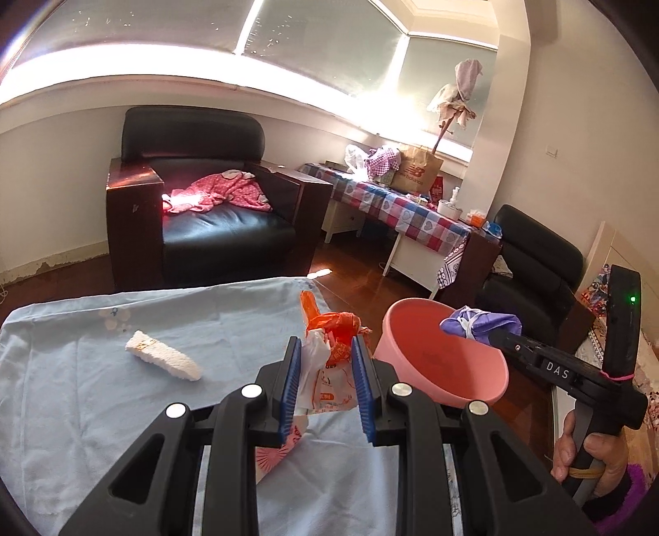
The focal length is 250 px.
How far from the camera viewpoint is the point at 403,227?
1.466m

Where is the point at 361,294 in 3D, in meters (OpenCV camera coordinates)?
(0.195, 0.079, 1.423)

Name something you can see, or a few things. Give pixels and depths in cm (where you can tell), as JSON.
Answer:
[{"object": "bucket", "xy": [445, 371], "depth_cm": 44.0}, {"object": "white crumpled wad", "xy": [163, 361], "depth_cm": 21.2}, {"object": "blue-clothed table", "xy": [82, 396]}, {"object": "black armchair", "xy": [206, 215], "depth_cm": 88.7}]

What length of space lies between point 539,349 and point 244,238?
0.900 metres

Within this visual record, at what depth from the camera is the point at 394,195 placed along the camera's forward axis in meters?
1.508

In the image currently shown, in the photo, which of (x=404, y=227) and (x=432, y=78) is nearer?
(x=404, y=227)

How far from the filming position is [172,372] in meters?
0.212

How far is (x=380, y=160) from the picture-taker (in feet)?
5.463

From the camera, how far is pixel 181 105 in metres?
0.898

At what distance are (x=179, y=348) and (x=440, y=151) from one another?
2.190 meters

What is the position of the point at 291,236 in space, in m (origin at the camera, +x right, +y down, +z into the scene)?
(-0.147, -0.180, 1.040)

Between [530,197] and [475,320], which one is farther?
[530,197]

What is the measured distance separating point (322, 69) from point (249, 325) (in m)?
1.876

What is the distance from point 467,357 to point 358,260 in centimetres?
142.9

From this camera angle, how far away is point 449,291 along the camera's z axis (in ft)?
4.362

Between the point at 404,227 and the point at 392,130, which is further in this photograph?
the point at 392,130

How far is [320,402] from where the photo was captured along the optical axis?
11.6 centimetres

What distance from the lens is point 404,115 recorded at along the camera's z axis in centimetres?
189.9
